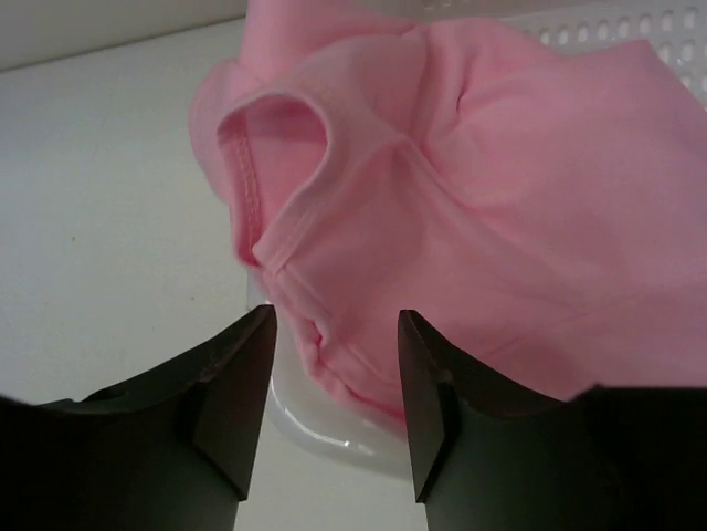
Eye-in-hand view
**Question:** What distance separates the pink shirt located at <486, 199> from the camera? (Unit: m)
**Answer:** 0.211 meters.

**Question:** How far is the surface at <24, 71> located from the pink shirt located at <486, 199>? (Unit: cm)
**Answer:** 48.8 centimeters.

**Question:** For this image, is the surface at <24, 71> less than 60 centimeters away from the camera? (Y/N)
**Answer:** Y.

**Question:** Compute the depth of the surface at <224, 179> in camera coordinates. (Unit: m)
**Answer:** 0.165 meters.

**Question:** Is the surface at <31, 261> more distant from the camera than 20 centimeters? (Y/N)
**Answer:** Y.

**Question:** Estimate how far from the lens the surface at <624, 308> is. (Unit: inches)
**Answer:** 7.7 inches.

